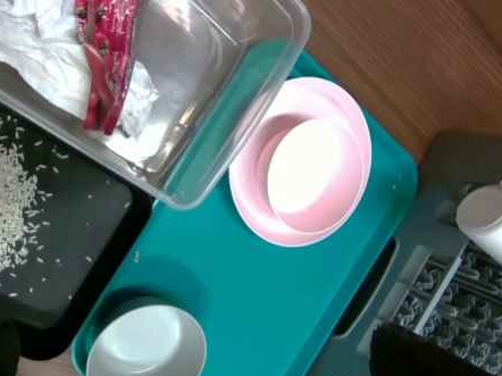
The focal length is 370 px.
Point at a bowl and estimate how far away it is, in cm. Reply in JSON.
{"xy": [315, 188], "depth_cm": 43.8}
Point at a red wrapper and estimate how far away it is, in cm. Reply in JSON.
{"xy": [106, 16], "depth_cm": 28.3}
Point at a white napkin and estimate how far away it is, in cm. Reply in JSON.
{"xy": [17, 33], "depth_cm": 27.5}
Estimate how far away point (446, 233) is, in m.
0.434
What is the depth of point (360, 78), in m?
0.437
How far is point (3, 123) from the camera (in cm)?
31.7
